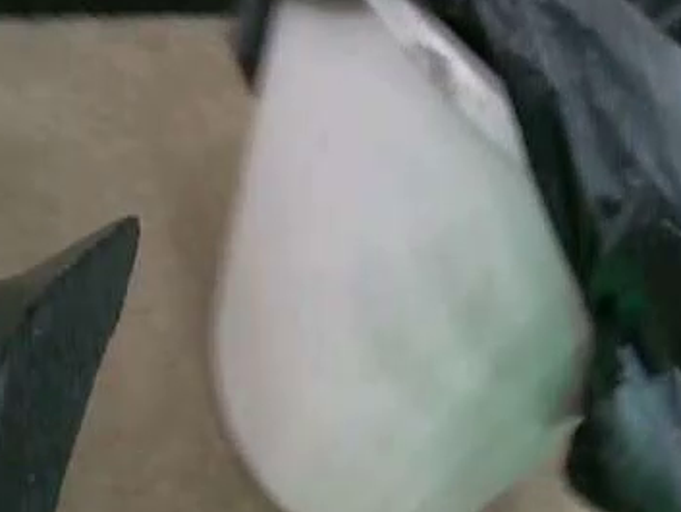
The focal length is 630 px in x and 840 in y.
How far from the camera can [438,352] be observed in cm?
25.8

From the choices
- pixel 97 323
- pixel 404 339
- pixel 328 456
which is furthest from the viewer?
pixel 328 456

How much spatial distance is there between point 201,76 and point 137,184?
0.382ft

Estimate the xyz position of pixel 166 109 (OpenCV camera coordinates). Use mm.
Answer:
(-146, -92, 515)

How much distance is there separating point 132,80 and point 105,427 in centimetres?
24.1

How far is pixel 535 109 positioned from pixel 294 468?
0.765ft

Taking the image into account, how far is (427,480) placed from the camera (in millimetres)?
319

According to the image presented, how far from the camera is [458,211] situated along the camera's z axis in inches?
8.58

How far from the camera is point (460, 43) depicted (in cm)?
18.0

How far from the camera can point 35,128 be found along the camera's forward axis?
45.3 cm

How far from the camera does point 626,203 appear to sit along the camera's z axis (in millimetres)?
176

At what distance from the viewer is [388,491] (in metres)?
0.33

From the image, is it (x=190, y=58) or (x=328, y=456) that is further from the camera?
(x=190, y=58)

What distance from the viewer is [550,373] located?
0.825ft

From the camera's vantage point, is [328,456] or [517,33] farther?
[328,456]

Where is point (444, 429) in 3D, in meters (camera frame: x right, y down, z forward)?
(0.048, 0.060, 0.288)

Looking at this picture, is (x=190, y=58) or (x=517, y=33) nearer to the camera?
(x=517, y=33)

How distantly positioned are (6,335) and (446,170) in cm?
15.5

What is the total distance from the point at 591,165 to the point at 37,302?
144 millimetres

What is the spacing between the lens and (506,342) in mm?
242

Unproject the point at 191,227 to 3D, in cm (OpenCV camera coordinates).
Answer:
(-11.2, -1.7, 46.4)

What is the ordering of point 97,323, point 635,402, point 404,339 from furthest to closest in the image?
1. point 404,339
2. point 635,402
3. point 97,323

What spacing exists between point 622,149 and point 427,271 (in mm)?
84
